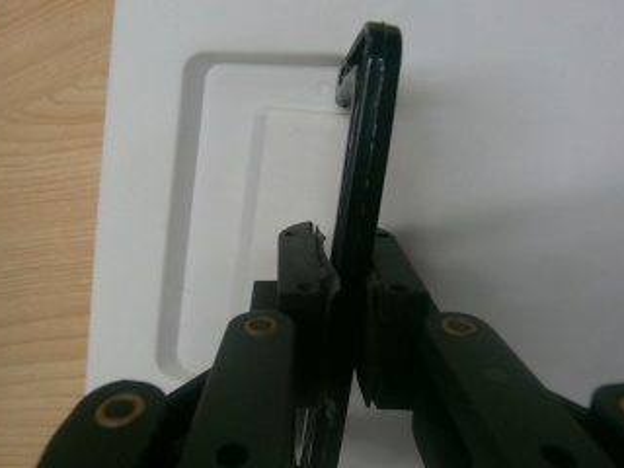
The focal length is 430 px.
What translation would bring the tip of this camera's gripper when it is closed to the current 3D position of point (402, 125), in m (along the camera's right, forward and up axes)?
(0.020, 0.004, 0.036)

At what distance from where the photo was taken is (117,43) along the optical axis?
0.468ft

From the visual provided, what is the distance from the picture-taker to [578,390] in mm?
107

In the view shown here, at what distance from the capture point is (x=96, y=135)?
184 mm

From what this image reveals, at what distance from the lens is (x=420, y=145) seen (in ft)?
0.377

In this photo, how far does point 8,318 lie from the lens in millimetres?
211

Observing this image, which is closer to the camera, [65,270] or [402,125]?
[402,125]

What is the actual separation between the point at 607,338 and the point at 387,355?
65mm

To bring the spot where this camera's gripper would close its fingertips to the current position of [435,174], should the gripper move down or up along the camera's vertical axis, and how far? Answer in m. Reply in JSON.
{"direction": "up", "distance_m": 0.022}

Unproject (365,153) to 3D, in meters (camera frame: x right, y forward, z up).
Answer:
(0.009, 0.074, 0.014)

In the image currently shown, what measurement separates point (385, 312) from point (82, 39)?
0.611ft

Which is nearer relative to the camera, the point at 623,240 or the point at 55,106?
the point at 623,240

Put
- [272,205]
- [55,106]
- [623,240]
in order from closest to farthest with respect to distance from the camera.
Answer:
[623,240] < [272,205] < [55,106]

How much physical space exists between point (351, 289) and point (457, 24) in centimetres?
7.7

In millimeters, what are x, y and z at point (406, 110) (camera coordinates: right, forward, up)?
(26, 116, 34)

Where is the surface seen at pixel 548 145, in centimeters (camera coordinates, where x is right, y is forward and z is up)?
(5.8, 10.5, 2.2)

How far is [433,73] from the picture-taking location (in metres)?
0.113

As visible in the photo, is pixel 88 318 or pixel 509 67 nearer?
pixel 509 67

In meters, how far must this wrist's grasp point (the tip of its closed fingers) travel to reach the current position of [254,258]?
0.034

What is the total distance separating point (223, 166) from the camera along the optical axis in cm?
13.9

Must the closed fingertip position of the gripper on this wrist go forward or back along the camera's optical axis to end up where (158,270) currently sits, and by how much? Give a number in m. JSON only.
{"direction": "forward", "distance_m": 0.033}

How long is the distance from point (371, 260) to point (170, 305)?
9.2cm

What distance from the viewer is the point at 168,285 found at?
146 mm

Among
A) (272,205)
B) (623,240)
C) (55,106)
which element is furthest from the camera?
(55,106)

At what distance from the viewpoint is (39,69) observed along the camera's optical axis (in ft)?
0.628

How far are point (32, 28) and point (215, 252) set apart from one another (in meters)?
0.150

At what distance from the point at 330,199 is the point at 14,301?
0.182m
